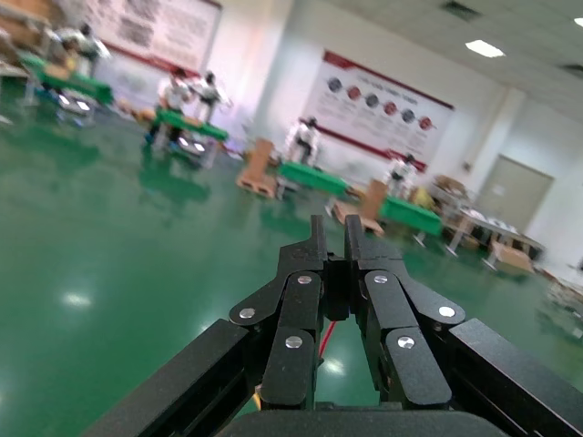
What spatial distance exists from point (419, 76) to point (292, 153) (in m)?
3.566

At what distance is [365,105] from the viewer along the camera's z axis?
8684mm

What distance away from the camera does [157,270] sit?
329.1 centimetres

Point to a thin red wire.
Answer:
(328, 335)

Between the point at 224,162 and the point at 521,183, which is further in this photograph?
the point at 521,183

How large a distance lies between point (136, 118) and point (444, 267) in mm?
6446

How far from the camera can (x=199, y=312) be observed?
117.00 inches

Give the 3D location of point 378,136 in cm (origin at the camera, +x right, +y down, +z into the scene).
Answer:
(197.4, -186.5, 893.4)

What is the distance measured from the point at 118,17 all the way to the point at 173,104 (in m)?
2.058

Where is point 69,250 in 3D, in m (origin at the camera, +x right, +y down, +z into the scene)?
(-1.690, 0.248, 3.096)

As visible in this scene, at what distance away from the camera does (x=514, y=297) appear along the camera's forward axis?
6625 mm

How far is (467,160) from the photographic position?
939.4 centimetres

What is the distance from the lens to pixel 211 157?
24.151 ft

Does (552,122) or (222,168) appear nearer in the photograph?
(222,168)

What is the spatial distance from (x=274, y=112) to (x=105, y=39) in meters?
3.407

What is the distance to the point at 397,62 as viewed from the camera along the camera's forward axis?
8482 mm

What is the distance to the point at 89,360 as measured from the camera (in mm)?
2202

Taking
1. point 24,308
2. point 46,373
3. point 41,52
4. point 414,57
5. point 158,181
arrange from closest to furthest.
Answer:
point 46,373, point 24,308, point 158,181, point 41,52, point 414,57
